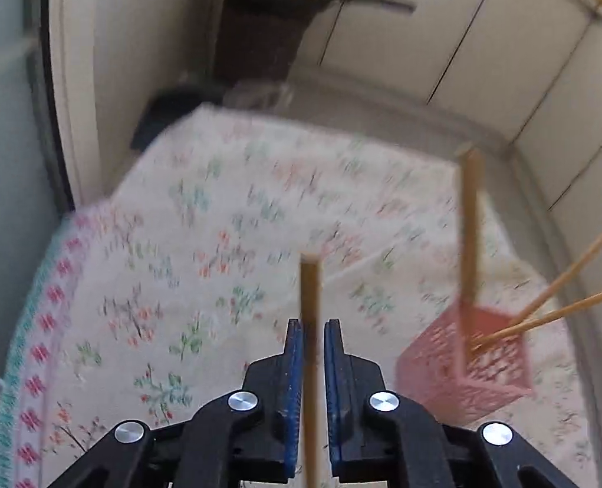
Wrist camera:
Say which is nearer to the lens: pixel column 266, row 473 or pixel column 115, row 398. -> pixel column 266, row 473
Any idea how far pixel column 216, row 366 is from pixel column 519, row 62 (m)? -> 1.296
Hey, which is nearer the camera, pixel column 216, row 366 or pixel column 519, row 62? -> pixel column 216, row 366
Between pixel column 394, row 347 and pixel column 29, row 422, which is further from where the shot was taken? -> pixel column 394, row 347
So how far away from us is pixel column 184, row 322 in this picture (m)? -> 0.294
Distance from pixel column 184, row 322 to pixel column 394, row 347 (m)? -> 0.195
